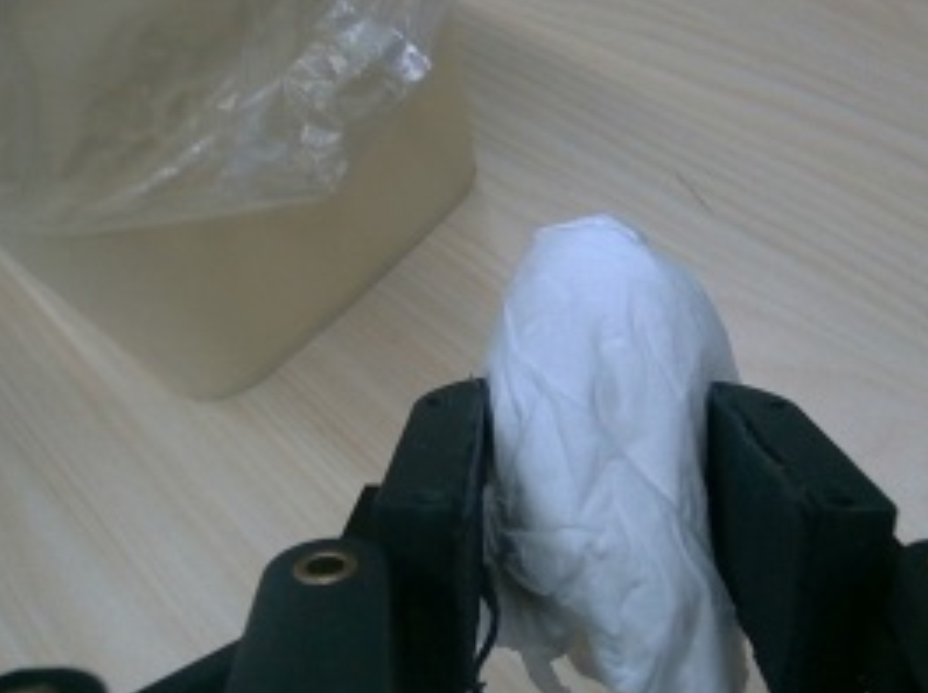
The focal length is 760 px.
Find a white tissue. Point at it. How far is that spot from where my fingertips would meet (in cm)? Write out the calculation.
Where the fingertips would meet: at (591, 435), depth ≈ 11.2 cm
White tissue: at (607, 358), depth ≈ 9.4 cm
Forward = object depth − fingertip depth = 9.4 − 11.2 = -1.8 cm
Right of the fingertips ≈ 0.1 cm
Down from the fingertips ≈ -1.1 cm
Total distance = √(forward² + right² + down²) = √((-1.8)² + 0.1² + (-1.1)²) = 2.1 cm
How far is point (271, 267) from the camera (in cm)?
22.2
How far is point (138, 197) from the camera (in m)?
0.169
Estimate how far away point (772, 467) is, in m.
0.078
